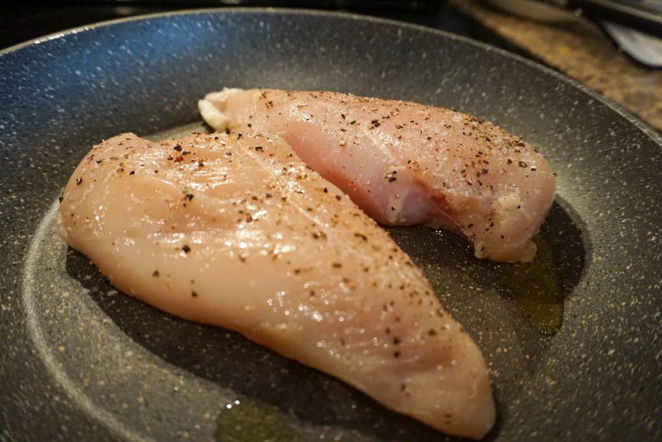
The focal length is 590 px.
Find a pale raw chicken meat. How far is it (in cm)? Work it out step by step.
Pixel: (408, 163)
Opposite edges: (209, 94), (548, 211)
Apparent size = sqrt((548 - 209)^2 + (211 - 94)^2) = 359 px
Actual size ≈ 16.5 cm
Distance from the camera = focal length * actual size / apparent size = 590 * 16.5 / 359 = 27.1 cm
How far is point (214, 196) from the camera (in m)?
0.232
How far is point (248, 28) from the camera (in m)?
0.354
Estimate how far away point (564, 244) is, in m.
0.276
